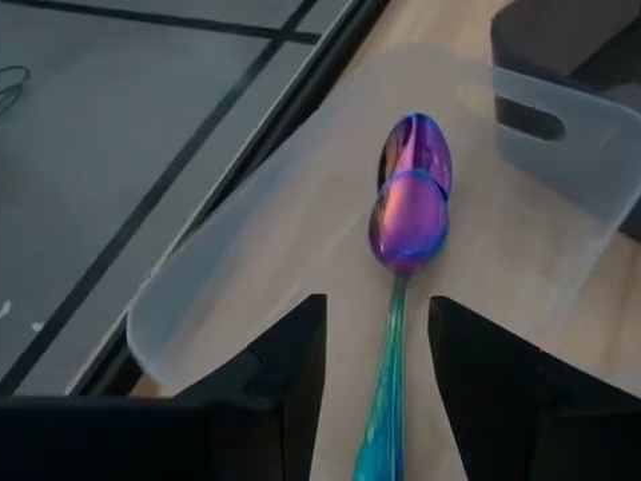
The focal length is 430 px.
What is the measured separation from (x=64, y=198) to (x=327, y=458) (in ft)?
5.953

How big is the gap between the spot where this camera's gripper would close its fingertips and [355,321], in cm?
12.6

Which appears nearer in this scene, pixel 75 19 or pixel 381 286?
pixel 381 286

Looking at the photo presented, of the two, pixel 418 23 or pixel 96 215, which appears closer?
pixel 418 23

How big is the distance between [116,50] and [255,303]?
242.4 centimetres

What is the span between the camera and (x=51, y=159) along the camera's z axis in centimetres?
185.8

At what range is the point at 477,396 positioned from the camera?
0.250ft

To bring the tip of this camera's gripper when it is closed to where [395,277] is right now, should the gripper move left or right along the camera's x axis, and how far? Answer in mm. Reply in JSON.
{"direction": "right", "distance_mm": 25}

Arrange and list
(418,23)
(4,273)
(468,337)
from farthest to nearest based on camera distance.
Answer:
1. (4,273)
2. (418,23)
3. (468,337)

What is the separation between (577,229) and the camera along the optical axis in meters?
0.227

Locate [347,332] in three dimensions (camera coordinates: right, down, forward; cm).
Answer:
(1.5, 4.9, 23.0)

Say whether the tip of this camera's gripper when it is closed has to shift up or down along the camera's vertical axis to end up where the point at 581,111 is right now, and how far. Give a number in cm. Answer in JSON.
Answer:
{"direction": "up", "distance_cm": 7.8}

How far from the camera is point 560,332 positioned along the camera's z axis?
0.664 ft

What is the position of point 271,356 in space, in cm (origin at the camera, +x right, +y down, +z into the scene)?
(-0.8, 1.9, 7.3)

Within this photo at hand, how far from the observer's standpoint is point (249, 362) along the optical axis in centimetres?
7.0

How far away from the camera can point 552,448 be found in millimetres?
54

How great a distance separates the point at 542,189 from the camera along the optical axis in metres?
0.245

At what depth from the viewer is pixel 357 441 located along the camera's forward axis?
0.659ft

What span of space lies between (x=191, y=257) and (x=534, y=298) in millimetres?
199

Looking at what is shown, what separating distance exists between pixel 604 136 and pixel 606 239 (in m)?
0.061

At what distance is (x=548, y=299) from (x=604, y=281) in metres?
0.030

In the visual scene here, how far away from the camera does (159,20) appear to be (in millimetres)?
2302

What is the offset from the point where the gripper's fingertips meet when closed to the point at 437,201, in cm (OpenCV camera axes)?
(4.4, -4.0, 11.2)

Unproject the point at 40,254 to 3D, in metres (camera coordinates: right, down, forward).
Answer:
(-0.980, 0.050, 1.568)

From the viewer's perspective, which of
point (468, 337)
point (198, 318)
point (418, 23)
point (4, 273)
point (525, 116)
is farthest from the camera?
point (4, 273)

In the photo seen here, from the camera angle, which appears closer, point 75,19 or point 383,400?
point 383,400

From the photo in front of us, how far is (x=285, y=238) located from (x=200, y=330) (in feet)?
0.242
